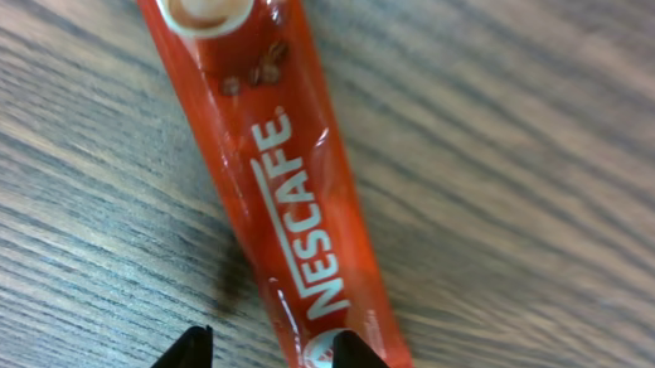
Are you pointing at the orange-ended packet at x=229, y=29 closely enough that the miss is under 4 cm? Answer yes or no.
no
